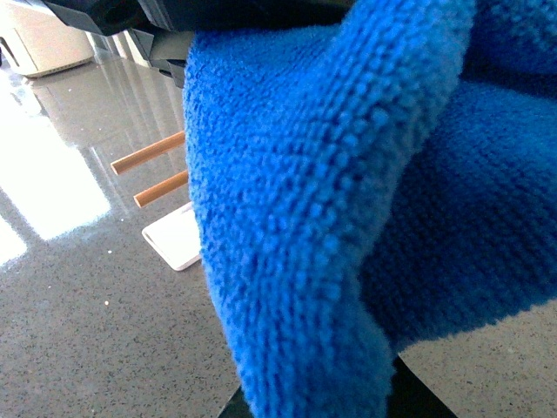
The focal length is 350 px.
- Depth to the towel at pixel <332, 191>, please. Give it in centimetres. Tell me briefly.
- The towel at pixel <332, 191> lies at roughly 6.0 centimetres from the camera.
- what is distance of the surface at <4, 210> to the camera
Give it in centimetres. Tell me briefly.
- The surface at <4, 210> has a depth from the camera of 59.9 centimetres.
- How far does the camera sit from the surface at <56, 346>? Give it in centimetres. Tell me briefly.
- Looking through the camera, the surface at <56, 346> is about 37.4 centimetres away.
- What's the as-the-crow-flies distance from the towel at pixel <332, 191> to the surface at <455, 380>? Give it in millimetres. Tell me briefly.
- The towel at pixel <332, 191> and the surface at <455, 380> are 312 millimetres apart.
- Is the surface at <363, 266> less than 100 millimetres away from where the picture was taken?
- yes
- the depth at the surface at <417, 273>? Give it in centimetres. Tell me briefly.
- The camera is separated from the surface at <417, 273> by 6.8 centimetres.
